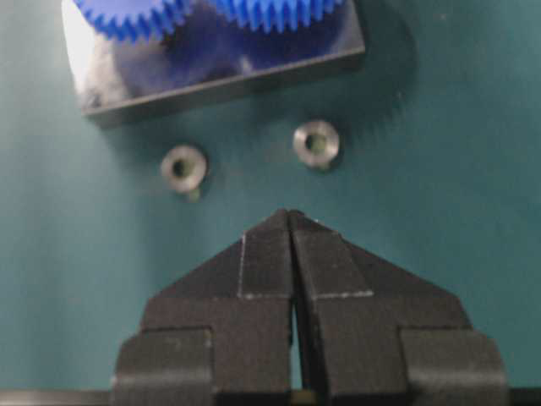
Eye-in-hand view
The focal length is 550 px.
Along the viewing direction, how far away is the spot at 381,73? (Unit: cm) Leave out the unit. 30.2
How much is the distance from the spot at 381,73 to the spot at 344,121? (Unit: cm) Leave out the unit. 3.4
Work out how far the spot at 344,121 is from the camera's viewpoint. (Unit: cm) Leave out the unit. 29.9
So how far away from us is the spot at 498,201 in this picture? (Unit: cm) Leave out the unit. 28.6
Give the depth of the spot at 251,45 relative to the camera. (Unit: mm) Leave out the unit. 287
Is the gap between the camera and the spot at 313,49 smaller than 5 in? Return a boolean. False
